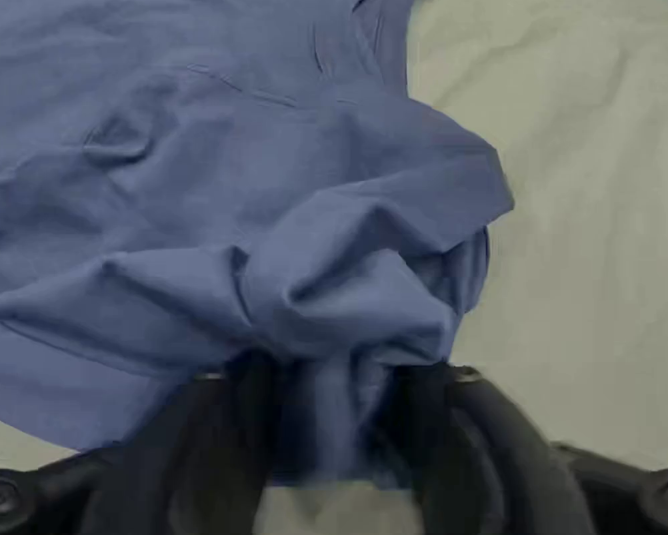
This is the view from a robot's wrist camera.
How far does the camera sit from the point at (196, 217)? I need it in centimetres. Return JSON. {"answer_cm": 12.5}
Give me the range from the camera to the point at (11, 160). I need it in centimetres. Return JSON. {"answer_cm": 12.5}
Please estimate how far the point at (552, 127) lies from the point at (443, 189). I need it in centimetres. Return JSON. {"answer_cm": 9.2}
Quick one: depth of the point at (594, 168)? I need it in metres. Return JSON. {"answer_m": 0.154}
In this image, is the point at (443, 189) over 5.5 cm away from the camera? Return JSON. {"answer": true}
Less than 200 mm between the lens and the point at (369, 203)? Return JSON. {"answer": true}
